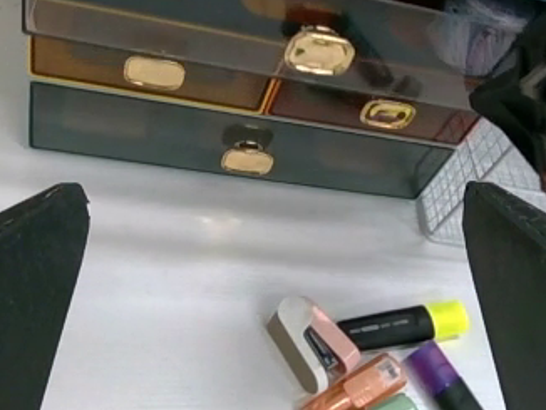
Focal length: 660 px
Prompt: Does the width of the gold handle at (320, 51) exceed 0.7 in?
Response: Yes.

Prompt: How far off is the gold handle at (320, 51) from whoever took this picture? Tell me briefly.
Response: The gold handle at (320, 51) lies at roughly 16.3 in from the camera.

